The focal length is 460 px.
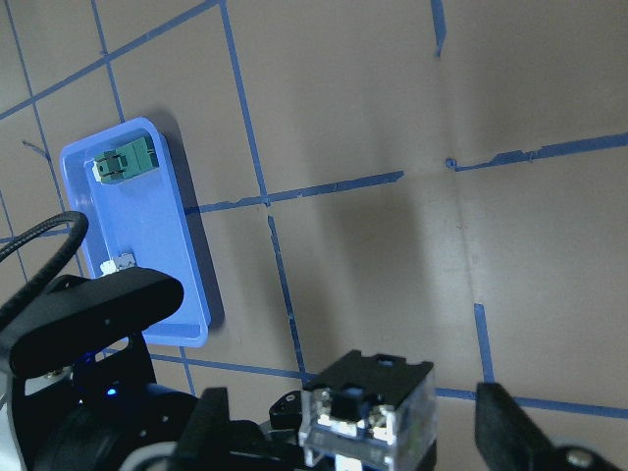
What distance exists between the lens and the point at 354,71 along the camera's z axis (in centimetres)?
45.8

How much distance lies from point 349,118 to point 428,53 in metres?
0.099

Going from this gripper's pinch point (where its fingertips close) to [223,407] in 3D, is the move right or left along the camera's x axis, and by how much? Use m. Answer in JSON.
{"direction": "left", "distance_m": 0.040}

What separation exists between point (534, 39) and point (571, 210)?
0.144 m

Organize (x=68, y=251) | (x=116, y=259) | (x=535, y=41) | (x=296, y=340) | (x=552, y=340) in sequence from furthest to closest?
1. (x=116, y=259)
2. (x=296, y=340)
3. (x=552, y=340)
4. (x=535, y=41)
5. (x=68, y=251)

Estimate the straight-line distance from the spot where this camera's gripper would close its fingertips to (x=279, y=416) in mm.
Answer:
91

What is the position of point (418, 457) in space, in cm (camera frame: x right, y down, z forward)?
(3.3, 7.1, 14.5)

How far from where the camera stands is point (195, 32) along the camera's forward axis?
55.8 cm

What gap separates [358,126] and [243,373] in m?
0.395

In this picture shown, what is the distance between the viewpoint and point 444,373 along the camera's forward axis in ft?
1.595

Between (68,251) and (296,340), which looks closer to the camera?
(68,251)

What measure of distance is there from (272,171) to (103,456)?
0.396 meters

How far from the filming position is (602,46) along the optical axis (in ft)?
1.131

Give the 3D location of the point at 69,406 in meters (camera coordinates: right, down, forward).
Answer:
(-0.123, 0.085, 0.226)

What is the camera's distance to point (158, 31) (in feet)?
1.940

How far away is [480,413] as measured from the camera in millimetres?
143

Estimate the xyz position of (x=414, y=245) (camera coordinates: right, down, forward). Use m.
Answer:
(0.101, 0.011, 0.469)

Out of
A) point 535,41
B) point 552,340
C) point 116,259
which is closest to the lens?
point 535,41

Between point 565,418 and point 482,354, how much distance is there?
0.091 metres

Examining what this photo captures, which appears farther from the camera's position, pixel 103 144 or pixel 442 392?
pixel 103 144

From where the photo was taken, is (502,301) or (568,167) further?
(502,301)

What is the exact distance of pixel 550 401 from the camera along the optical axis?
0.431 metres

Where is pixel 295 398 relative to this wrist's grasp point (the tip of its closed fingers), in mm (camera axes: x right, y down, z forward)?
(-23, 33, 94)

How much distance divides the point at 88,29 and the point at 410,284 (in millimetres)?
588

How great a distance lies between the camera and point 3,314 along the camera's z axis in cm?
19.6

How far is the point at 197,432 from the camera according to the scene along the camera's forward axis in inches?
4.72

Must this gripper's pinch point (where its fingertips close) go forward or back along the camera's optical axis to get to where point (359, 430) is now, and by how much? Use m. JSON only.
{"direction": "back", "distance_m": 0.022}
